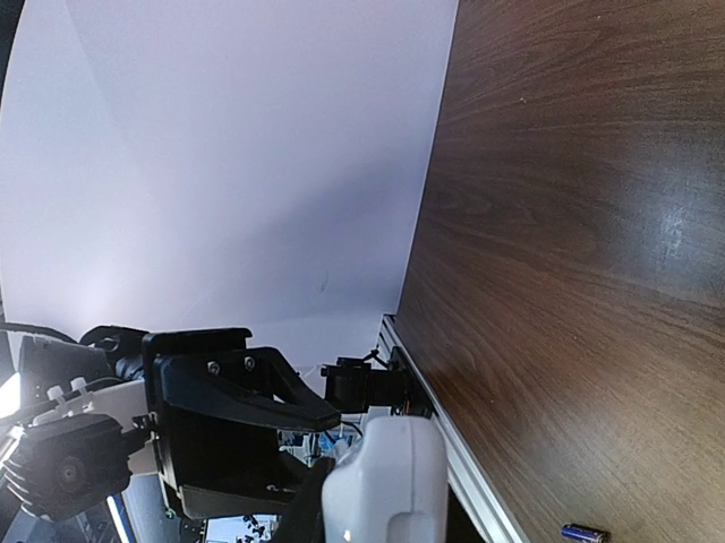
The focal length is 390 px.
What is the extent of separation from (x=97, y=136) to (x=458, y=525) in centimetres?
82.1

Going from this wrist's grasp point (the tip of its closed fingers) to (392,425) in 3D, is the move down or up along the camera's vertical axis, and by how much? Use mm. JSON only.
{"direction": "up", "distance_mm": 25}

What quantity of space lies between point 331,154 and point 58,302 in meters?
0.69

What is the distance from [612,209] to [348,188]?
1.696ft

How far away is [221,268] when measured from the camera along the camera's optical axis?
714 mm

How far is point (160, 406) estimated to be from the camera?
0.15 meters

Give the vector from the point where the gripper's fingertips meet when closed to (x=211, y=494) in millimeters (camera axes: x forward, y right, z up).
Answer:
(49, -71, -46)

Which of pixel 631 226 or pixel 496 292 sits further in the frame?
pixel 496 292

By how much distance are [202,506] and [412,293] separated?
56.0cm

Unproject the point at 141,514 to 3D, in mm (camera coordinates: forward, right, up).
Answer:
(3621, -2901, -3135)

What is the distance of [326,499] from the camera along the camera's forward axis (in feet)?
0.22

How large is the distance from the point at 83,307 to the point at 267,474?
762 mm

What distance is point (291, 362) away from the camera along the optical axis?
31.41 inches

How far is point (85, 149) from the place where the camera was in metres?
0.59

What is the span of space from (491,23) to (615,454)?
567 millimetres

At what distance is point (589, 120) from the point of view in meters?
0.29

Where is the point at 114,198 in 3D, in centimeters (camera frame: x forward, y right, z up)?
(63.5, -49.7, 13.9)

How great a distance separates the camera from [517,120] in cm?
40.7

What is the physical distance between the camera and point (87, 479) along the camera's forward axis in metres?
0.11

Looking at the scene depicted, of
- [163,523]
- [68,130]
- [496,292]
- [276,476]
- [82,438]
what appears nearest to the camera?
[82,438]

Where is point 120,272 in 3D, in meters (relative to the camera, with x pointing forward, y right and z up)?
(0.676, -0.506, -0.006)

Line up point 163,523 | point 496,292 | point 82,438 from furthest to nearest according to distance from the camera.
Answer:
1. point 163,523
2. point 496,292
3. point 82,438

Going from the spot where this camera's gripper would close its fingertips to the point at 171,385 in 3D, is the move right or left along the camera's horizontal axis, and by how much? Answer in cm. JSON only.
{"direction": "left", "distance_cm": 8.7}

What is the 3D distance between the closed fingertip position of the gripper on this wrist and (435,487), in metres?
0.04

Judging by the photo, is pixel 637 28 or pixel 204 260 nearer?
pixel 637 28

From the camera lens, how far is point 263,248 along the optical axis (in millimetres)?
717
